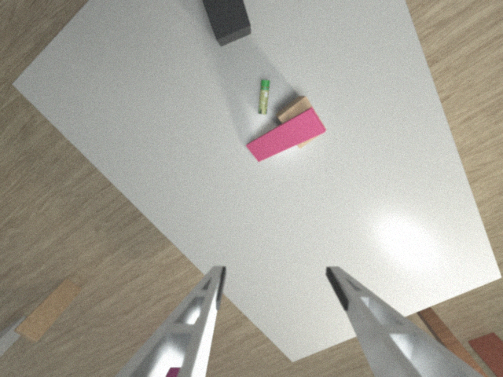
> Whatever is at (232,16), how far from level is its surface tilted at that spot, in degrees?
0
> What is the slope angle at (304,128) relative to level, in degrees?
37
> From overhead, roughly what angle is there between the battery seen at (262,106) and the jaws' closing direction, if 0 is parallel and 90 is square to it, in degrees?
85
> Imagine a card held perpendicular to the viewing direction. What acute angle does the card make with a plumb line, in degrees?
67
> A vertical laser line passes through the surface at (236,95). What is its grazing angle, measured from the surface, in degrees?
90
